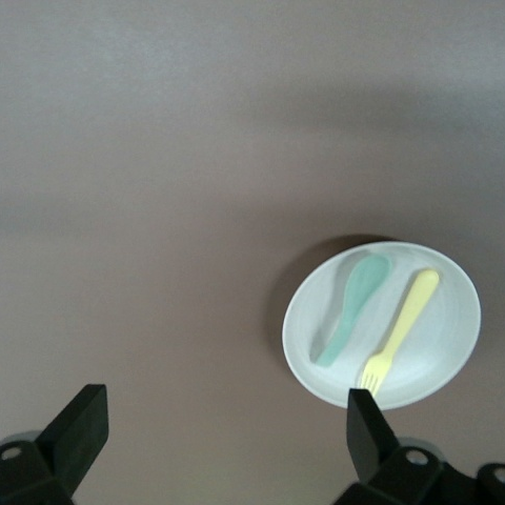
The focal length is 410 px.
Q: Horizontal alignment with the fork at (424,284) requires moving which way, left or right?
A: Going by the photo, right.
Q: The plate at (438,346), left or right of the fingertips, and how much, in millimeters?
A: It's 210mm right.
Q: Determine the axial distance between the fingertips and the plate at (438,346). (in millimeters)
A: 272mm ahead.
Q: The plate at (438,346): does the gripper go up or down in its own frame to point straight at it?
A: Shift down.
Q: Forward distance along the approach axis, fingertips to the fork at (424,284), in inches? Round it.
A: Roughly 10in ahead of the tips.
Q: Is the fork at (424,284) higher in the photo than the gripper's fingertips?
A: Yes.
